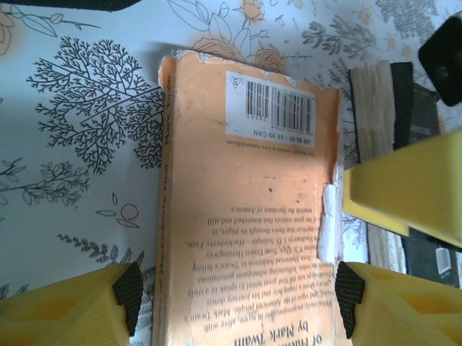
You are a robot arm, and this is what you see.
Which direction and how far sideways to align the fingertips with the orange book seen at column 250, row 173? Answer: 0.6 cm to the right.
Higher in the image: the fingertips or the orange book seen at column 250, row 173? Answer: The orange book seen at column 250, row 173.
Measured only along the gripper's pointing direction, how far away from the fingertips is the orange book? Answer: About 5.3 cm.
